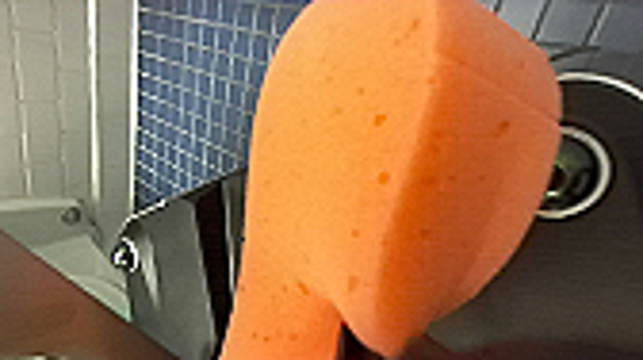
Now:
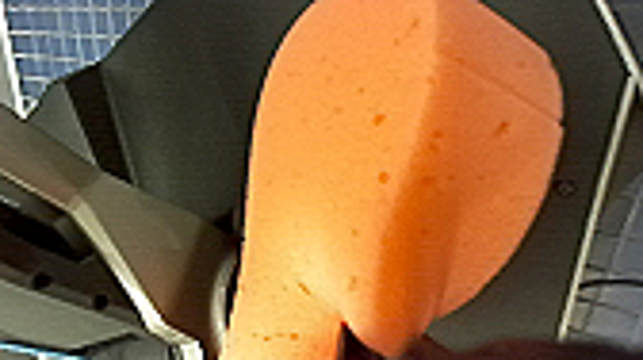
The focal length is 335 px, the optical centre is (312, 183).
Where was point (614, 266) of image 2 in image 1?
out of view
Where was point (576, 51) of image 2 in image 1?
out of view
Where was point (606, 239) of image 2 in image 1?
out of view
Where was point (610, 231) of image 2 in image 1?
out of view
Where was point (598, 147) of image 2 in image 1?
out of view
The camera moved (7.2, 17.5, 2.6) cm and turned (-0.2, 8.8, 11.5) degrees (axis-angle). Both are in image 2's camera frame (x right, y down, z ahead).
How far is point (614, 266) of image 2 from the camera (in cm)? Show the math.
Match in image 1: out of view, so can't triangulate
Depth ~ 46.2 cm
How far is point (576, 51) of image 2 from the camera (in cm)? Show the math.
Match in image 1: out of view, so can't triangulate
Depth ~ 16.3 cm
